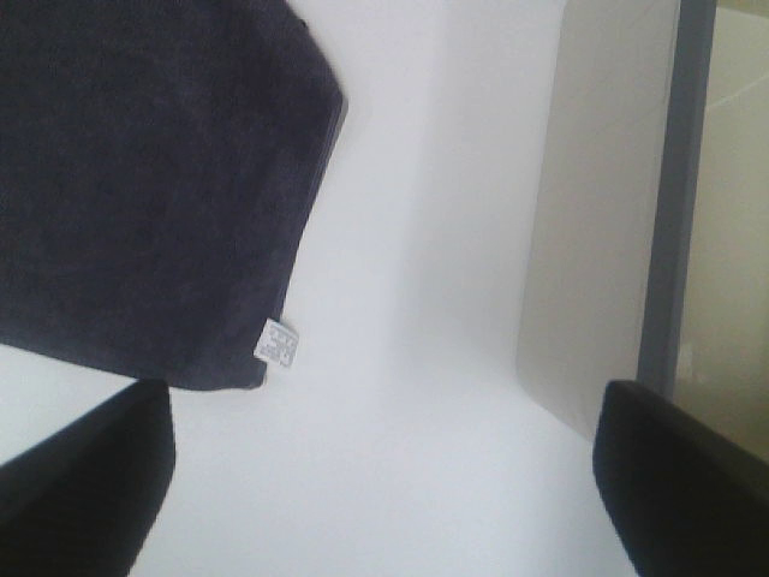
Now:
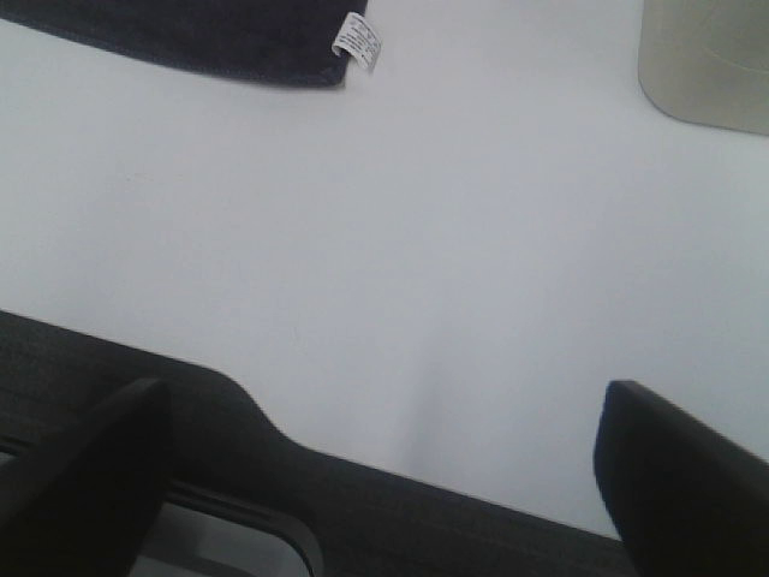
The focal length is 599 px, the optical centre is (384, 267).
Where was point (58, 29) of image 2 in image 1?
out of view
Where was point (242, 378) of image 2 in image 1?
out of view
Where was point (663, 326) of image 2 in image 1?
out of view
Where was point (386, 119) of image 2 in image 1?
[301, 423]
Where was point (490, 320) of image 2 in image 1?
out of view
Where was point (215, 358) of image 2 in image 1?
out of view
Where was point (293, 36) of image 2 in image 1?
[217, 341]
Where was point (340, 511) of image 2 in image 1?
out of view
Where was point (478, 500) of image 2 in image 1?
out of view
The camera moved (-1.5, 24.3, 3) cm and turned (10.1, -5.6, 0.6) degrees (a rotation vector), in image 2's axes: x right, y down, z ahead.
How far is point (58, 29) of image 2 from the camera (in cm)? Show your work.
Same point in image 1: out of view, so can't triangulate
Estimated depth ≈ 34.2 cm
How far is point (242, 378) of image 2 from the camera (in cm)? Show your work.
Same point in image 1: out of view, so can't triangulate
Estimated depth ≈ 29.7 cm
